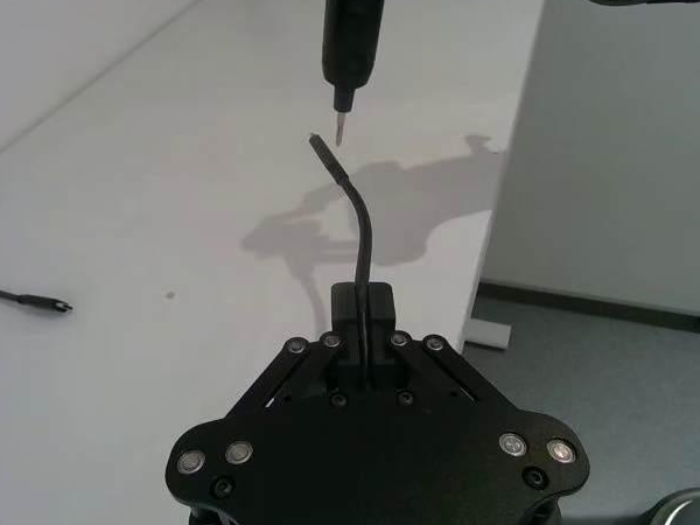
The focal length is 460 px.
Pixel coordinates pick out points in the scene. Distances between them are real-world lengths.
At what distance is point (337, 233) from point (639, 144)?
0.830 m

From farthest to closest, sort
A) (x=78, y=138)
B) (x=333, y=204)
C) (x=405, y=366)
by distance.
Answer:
(x=78, y=138), (x=333, y=204), (x=405, y=366)

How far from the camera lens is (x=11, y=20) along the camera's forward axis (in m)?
0.487

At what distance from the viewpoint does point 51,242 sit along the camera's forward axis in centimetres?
35.8

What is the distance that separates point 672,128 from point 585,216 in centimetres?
25.2

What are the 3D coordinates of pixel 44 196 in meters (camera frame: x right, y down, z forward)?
(-0.273, -0.059, 0.405)

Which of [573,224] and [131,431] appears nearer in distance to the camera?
[131,431]

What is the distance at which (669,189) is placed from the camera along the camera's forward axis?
93.3 centimetres

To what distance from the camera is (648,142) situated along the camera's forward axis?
87.6cm

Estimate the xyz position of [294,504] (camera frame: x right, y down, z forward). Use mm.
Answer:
(-11, 50, 94)

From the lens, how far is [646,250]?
106.0 cm

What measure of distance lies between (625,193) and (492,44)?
68.2 centimetres

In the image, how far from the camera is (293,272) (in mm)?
296

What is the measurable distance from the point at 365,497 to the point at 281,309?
188mm

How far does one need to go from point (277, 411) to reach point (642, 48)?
913mm

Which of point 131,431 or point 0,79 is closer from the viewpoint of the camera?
point 131,431

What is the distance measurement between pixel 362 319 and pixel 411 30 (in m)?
0.445

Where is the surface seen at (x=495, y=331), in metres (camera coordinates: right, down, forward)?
(0.415, 0.199, 1.314)

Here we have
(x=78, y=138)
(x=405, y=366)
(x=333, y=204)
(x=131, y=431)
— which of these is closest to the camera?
(x=405, y=366)

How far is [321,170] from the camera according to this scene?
1.191ft

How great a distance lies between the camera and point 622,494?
39.49 inches

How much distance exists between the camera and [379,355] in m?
0.147
